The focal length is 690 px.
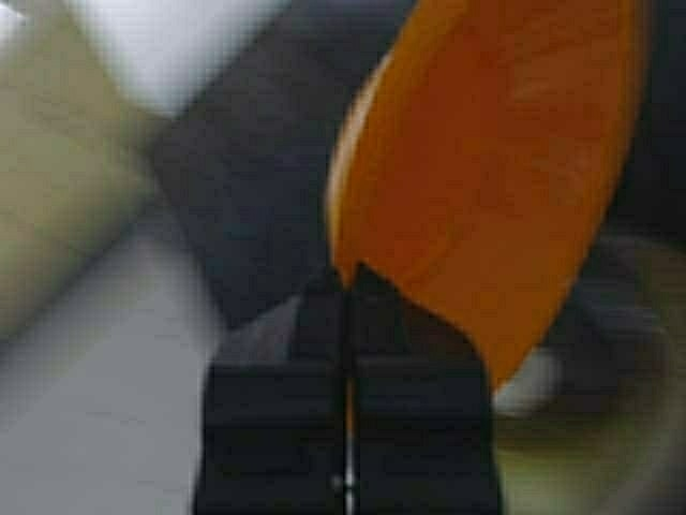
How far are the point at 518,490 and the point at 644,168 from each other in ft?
0.665

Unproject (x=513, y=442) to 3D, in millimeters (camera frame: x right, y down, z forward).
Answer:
(76, 113, 382)

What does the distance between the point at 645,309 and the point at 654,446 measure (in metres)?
0.068

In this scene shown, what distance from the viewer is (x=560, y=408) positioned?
377 millimetres

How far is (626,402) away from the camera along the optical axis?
35.4cm

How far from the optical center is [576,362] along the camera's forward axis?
0.370 m

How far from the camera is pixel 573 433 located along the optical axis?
1.205ft

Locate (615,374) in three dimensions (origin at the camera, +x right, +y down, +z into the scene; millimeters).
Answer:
(125, 71, 361)

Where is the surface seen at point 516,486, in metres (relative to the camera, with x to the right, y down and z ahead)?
(0.075, 0.134, 0.372)

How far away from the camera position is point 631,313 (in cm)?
35.0

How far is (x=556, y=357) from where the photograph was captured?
37.3 cm

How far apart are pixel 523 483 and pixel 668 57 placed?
11.03 inches

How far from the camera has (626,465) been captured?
34.6cm

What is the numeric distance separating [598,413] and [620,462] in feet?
0.088

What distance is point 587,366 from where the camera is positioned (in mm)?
369

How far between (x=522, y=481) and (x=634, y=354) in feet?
0.299

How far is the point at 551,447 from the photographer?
0.371 m

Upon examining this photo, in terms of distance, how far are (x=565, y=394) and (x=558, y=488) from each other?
49 millimetres
